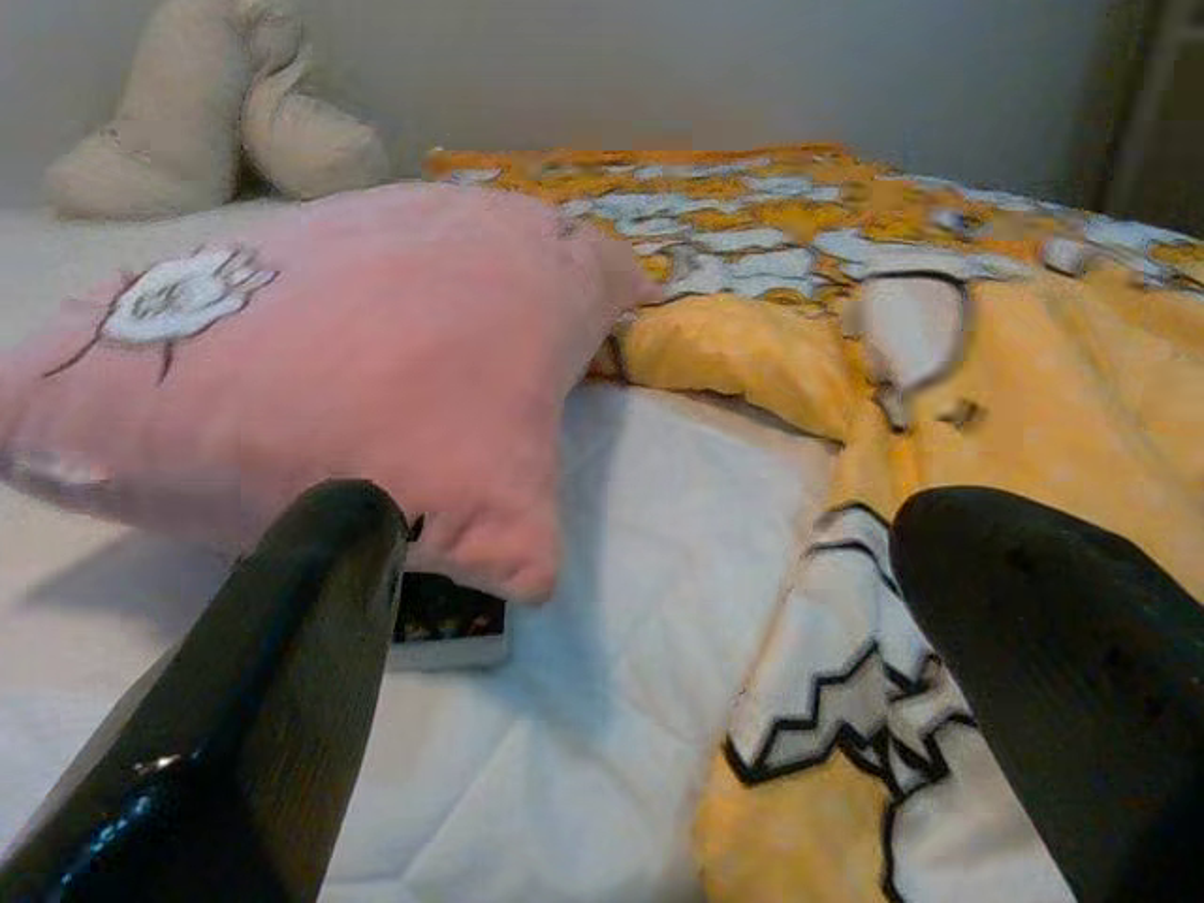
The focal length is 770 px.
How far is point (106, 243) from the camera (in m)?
0.97
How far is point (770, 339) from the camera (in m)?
0.51
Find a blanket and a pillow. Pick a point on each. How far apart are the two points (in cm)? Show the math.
Blanket: at (950, 330), depth ~ 43.3 cm
Pillow: at (399, 339), depth ~ 32.3 cm
Offset across the image ~ 28.3 cm
Depth offset = 43.3 - 32.3 = 11.0 cm
Straight-line distance = sqrt(offset across the image**2 + depth offset**2) = sqrt(28.3**2 + 11.0**2) = 30.4 cm
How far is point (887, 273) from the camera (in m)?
0.49
